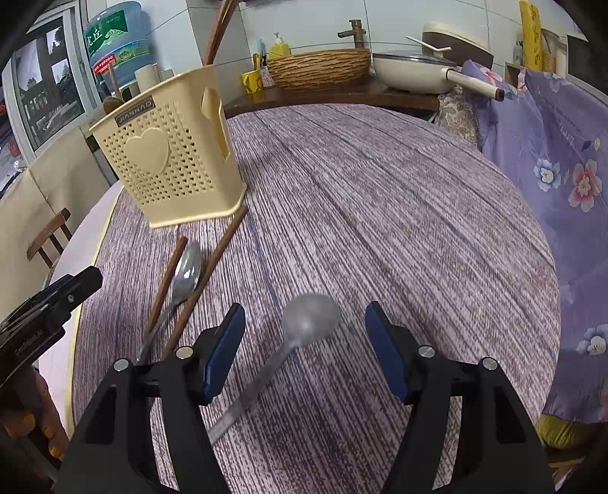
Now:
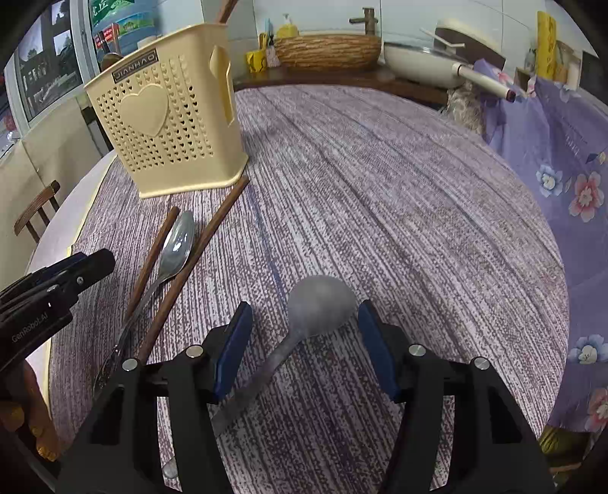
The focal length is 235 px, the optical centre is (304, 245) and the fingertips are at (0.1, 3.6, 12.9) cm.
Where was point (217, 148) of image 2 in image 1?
[216, 183]
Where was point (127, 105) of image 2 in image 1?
[132, 146]
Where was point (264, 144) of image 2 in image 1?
[261, 172]
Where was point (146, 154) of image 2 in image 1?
[154, 189]
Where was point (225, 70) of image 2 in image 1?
[217, 109]
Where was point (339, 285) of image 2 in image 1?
[327, 301]
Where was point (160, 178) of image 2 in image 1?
[168, 210]
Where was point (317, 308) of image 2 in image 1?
[307, 321]
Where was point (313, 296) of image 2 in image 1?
[304, 311]
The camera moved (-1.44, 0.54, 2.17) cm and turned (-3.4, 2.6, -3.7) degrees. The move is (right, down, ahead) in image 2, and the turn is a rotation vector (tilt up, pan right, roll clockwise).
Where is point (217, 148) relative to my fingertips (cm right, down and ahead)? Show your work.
Same point in image 1: (216, 183)
Lens distortion: too large to triangulate
Estimated depth ≈ 18.1 cm
Right of the camera ≈ -7.5 cm
Down from the camera ≈ -8.4 cm
From the fingertips = (right, down, depth) − fingertips = (-7.5, -8.4, 18.1) − (0.1, 3.6, 12.9) = (-7.6, -12.0, 5.2) cm
Would closing now pinch that exact spot? no
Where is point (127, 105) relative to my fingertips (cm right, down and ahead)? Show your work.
Same point in image 1: (132, 146)
Lens distortion: too large to triangulate
Estimated depth ≈ 13.0 cm
Right of the camera ≈ -15.2 cm
Down from the camera ≈ -12.1 cm
From the fingertips = (right, down, depth) − fingertips = (-15.2, -12.1, 13.0) − (0.1, 3.6, 12.9) = (-15.3, -15.7, 0.1) cm
Would closing now pinch that exact spot? no
